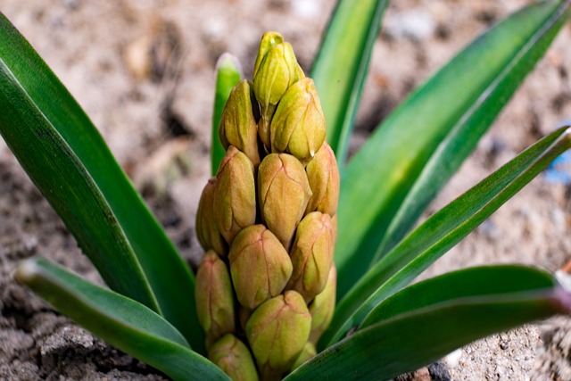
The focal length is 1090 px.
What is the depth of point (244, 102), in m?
0.221
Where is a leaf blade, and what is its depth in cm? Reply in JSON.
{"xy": [220, 98], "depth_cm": 27.2}
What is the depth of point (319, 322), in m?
0.256
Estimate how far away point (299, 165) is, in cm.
22.3
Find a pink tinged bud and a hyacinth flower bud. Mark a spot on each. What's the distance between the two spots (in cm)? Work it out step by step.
Pink tinged bud: pixel (235, 194), depth ≈ 22.6 cm
Hyacinth flower bud: pixel (273, 78), depth ≈ 21.6 cm
Gap in the image plane ≈ 2.4 cm
Depth gap = 22.6 - 21.6 = 1.0 cm
Straight-line distance = √(gap in the image plane² + depth gap²) = √(2.4² + 1.0²) = 2.6 cm
